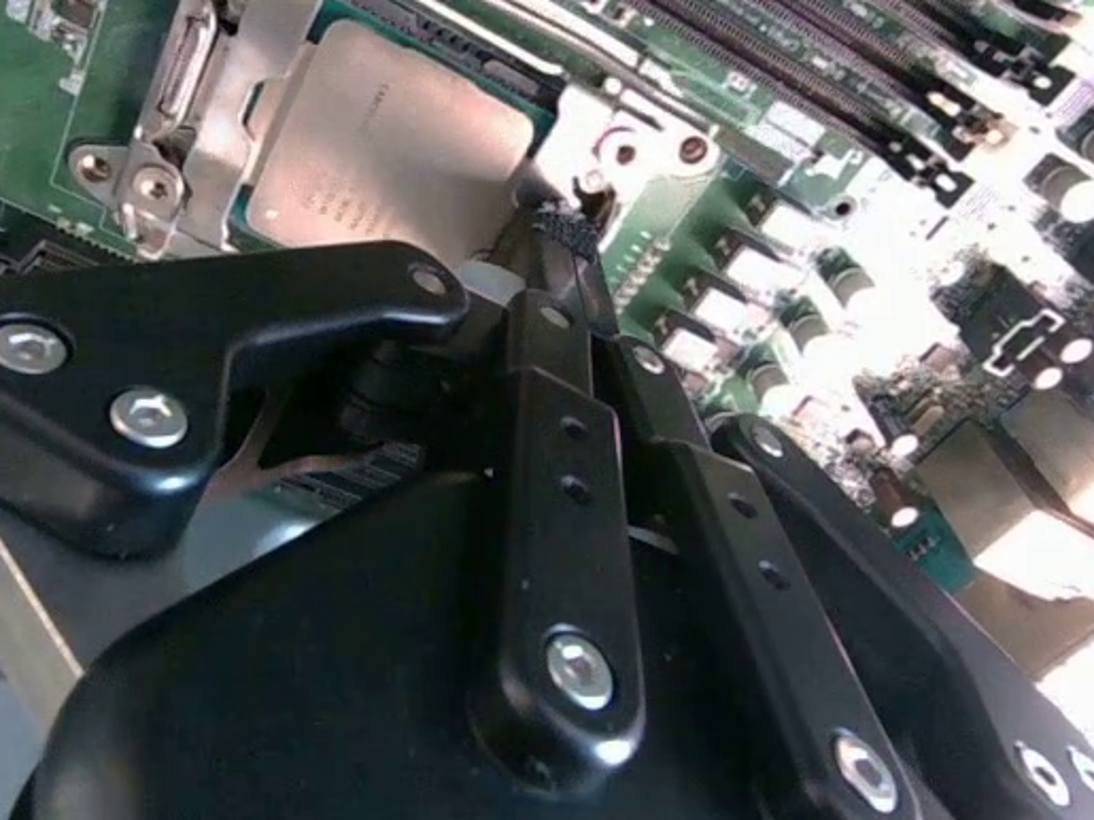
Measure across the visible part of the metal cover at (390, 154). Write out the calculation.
True span ≈ 4.2 cm
Endpoints: (271, 120), (510, 190)
Apparent span = √((510 - 271)² + (190 - 120)²) = 249 px
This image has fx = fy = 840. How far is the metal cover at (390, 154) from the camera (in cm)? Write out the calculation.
Depth = focal length · true span / apparent span = 840 · 4.2 / 249 = 14.2 cm
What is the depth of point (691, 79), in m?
0.144
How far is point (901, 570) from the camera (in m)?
0.103
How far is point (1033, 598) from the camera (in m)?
0.179
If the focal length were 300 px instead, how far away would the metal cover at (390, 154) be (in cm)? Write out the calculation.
Depth = focal length · true span / apparent span = 300 · 4.2 / 249 = 5.1 cm
